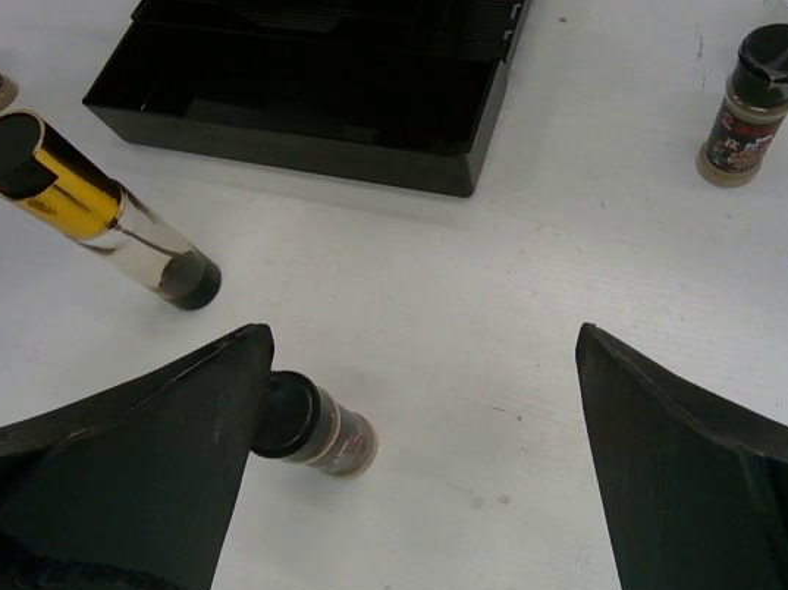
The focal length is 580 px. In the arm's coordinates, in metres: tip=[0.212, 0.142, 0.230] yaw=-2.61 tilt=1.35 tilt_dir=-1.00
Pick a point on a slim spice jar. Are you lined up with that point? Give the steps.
Slim spice jar: at (779, 55)
Going straight down, the gripper lands at: (498, 465)
Gap right in the picture ≈ 0.167 m
Gap up in the picture ≈ 0.189 m
Picture right, in the arm's axes = (cos(yaw), sin(yaw)) = (cos(-2.61), sin(-2.61)) = (-0.862, -0.507)
Picture up, in the arm's axes = (-sin(yaw), cos(yaw)) = (0.507, -0.862)
Move = gap right · picture right + gap up · picture up = 0.167 · (-0.862, -0.507) + 0.189 · (0.507, -0.862) = (-0.048, -0.248) m
Goal = tip + move = (0.212, 0.142) + (-0.048, -0.248) = (0.164, -0.106) m
Length of the move = √((-0.048)² + (-0.248)²) = 0.253 m
Lined up (within 0.02 m)? 0.253 ≥ 0.02, so no
